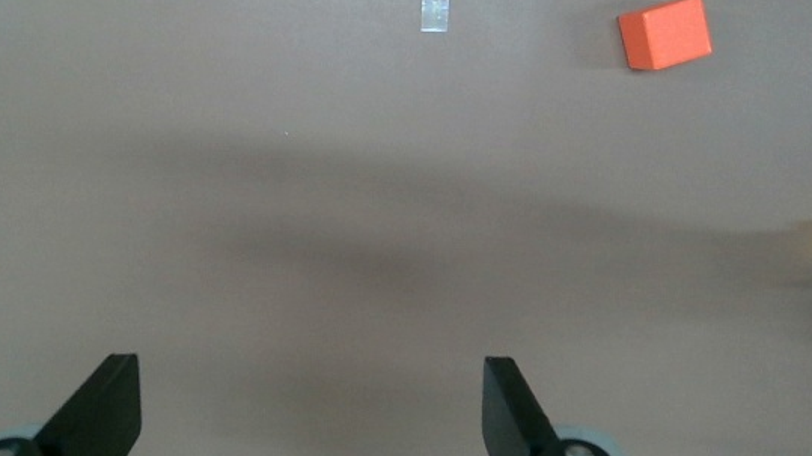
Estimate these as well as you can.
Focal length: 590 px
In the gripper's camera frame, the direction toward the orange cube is up.
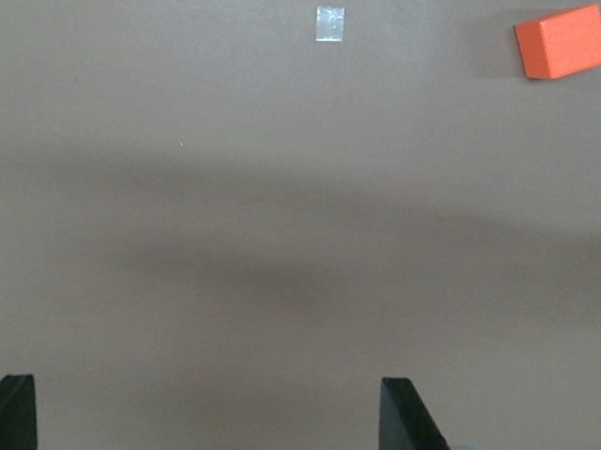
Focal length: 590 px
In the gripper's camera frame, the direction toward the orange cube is up.
